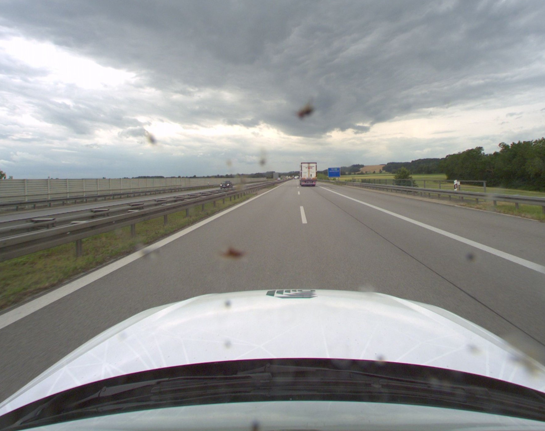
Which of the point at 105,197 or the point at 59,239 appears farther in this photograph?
the point at 105,197

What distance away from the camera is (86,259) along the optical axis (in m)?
6.01

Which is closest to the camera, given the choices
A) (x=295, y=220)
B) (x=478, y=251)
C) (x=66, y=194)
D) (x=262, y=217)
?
(x=478, y=251)

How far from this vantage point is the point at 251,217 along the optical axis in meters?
12.0

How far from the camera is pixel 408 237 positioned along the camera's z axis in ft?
24.5

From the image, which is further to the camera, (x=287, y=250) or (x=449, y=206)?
(x=449, y=206)

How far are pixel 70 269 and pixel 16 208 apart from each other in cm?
2261

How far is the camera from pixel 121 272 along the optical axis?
5.24 meters

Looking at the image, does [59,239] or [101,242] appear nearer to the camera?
[59,239]

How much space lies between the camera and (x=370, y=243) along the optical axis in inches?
272

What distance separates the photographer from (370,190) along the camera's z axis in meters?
32.4

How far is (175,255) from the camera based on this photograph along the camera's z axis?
632 centimetres

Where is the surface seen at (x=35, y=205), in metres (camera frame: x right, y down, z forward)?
(-17.93, -0.86, 23.80)

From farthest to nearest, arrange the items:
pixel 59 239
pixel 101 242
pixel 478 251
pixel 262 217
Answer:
pixel 262 217, pixel 101 242, pixel 478 251, pixel 59 239

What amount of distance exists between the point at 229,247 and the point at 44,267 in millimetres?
3301

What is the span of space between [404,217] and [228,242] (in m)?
7.20

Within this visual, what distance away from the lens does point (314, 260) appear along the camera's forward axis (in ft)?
18.7

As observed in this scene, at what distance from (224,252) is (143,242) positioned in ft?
7.92

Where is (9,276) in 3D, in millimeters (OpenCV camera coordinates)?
(-4070, 897, 5042)

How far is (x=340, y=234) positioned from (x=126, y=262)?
5.00 metres

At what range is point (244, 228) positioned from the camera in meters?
9.33

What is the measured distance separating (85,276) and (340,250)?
459 centimetres

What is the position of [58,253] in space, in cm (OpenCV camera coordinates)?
(-447, 74, 670)
